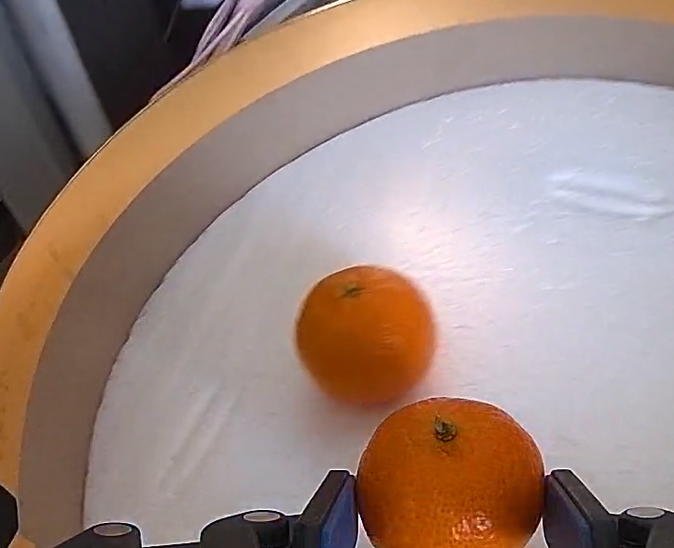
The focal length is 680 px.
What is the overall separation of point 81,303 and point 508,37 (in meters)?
0.246

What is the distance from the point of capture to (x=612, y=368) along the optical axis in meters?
0.217

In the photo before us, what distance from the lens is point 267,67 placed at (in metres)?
0.323

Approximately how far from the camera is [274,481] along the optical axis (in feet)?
0.721

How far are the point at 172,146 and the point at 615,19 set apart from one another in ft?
0.735

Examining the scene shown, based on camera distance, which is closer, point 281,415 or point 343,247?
point 281,415

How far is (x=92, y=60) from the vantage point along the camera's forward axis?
0.502 metres

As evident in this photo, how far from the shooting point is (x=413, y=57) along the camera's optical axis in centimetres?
35.0

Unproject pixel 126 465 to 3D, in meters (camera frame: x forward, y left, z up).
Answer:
(0.238, 0.078, -0.068)

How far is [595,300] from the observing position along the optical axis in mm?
237

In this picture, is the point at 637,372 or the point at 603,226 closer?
the point at 637,372

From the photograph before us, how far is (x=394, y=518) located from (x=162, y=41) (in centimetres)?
52.0

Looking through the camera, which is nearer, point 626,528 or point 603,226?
point 626,528

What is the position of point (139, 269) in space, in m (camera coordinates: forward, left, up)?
(0.292, 0.086, 0.003)

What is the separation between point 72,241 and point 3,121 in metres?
0.390

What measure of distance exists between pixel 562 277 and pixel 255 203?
14.8 cm

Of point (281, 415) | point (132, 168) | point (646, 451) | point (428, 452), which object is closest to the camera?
point (428, 452)

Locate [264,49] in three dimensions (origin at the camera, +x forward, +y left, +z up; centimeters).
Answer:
(31.9, 3.7, 10.6)

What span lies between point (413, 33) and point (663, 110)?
132 mm

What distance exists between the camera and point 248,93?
32.3 cm

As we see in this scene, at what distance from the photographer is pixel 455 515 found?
4.71 inches

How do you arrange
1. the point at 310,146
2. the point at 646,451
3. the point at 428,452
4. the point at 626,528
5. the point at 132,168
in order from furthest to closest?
the point at 310,146, the point at 132,168, the point at 646,451, the point at 428,452, the point at 626,528

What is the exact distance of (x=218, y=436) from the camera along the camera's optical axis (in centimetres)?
23.8
